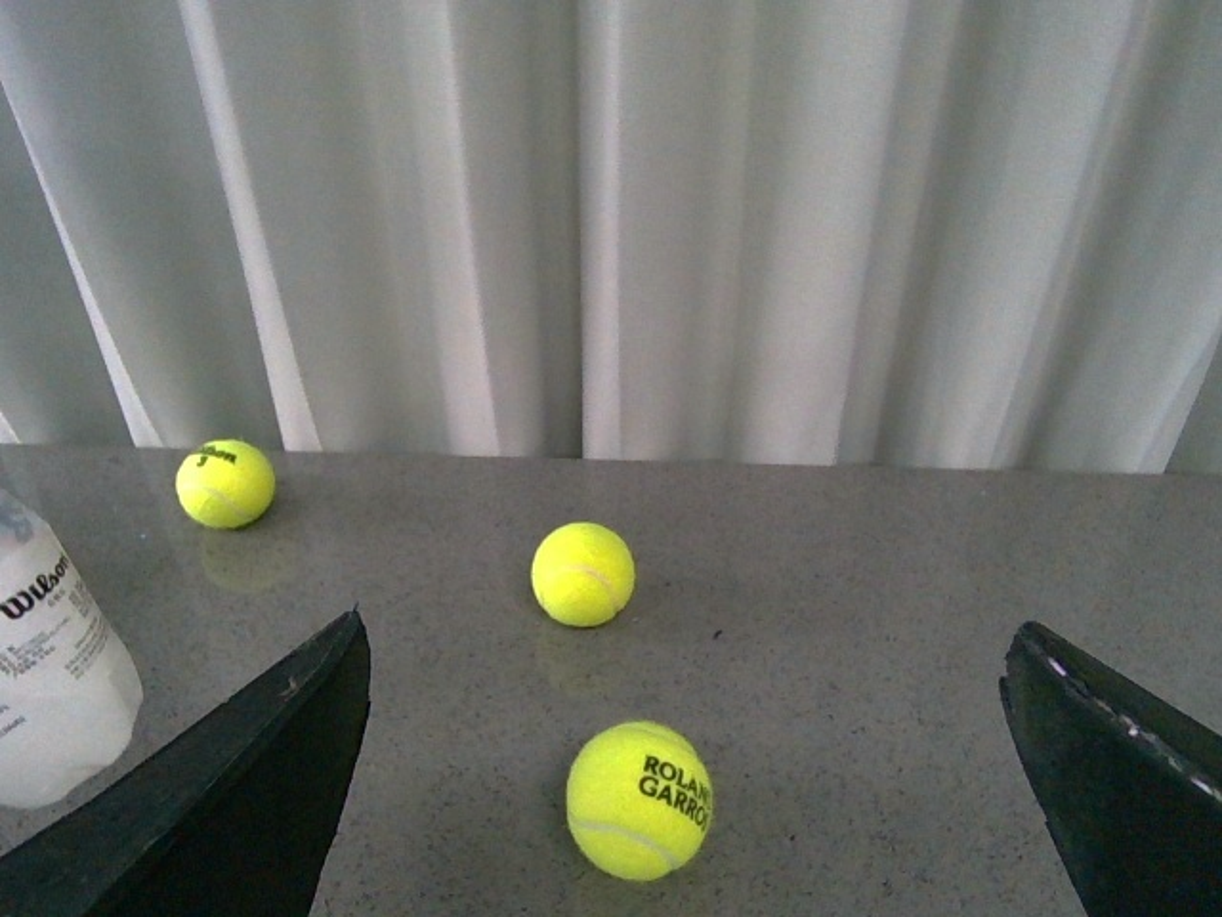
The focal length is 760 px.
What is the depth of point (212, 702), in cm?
44.4
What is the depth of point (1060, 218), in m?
0.567
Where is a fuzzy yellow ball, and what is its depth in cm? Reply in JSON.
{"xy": [226, 478], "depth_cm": 56.8}
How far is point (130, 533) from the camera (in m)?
0.596
